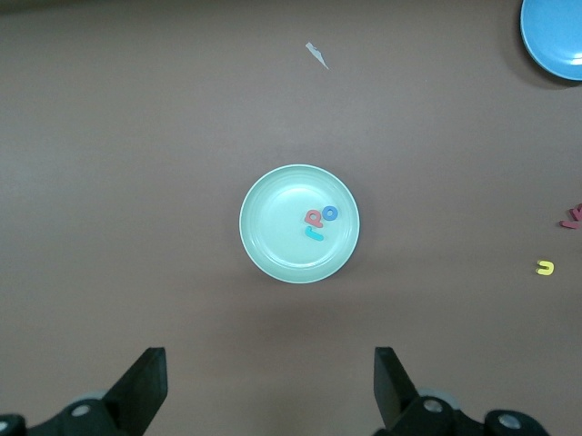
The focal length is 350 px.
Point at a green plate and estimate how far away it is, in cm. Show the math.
Position in the image: (300, 218)
Endpoints: (239, 223), (358, 223)
Size in pixels = 358 - 239 = 119 px
Real size ~ 19.7 cm
Depth = focal length * real size / size in pixels = 350 * 19.7 / 119 = 57.9 cm
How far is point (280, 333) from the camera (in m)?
0.63
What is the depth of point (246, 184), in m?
0.60
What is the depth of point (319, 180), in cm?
58.3
